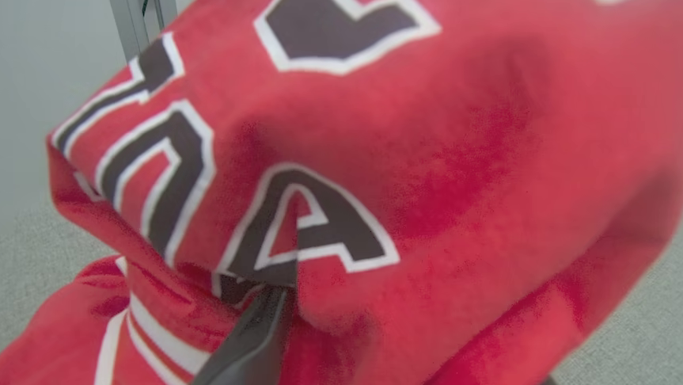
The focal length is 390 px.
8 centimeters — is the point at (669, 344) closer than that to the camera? No.
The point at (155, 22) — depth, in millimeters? Close to 505 millimeters.
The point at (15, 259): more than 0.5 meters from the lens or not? No.
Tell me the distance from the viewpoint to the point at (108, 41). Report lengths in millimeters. I'd estimate 490 millimeters.
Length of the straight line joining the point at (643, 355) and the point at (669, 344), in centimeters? Just about 1.9 centimeters.
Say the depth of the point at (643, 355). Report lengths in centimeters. It's 17.5 centimeters away.
